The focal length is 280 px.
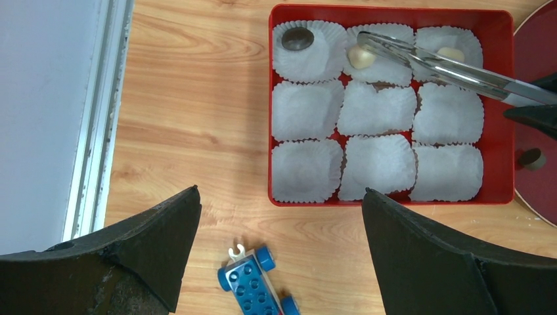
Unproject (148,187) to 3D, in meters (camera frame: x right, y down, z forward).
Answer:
(-0.158, 0.032, 0.329)

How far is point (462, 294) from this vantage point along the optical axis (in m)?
0.067

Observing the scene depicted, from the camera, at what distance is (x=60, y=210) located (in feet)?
1.185

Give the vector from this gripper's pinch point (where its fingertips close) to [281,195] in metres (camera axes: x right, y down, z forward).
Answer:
(-0.001, 0.022, 0.167)

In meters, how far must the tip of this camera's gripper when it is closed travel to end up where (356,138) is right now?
0.191

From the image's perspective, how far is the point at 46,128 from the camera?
0.322 meters

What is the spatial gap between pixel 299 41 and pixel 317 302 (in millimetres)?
303

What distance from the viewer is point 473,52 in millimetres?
327

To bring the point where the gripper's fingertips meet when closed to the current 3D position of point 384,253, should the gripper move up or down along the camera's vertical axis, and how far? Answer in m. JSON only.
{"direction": "down", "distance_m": 0.021}

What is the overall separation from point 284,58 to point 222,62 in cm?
7.3

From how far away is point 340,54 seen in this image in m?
0.317

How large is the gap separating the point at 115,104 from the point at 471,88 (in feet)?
1.292

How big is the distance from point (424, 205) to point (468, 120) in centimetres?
11.1

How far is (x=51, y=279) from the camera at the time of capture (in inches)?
2.08

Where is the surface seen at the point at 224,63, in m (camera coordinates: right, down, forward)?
(-0.069, -0.114, 0.334)

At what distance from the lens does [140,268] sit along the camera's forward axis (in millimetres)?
86

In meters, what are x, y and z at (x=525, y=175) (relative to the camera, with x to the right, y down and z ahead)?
(0.294, 0.019, 0.342)

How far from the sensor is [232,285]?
287 mm

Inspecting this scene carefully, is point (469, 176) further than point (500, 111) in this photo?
Yes

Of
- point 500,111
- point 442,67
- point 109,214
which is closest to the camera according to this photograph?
point 442,67

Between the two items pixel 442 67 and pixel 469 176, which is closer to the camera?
pixel 442 67

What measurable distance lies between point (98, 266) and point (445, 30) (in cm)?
38.7

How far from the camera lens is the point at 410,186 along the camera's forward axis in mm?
319

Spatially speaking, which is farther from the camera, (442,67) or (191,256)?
(191,256)

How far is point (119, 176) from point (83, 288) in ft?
1.001

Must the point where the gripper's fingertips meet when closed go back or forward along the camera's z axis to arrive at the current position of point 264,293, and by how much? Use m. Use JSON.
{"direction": "forward", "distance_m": 0.139}

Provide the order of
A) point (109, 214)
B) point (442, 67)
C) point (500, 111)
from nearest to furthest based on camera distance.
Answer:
1. point (442, 67)
2. point (500, 111)
3. point (109, 214)
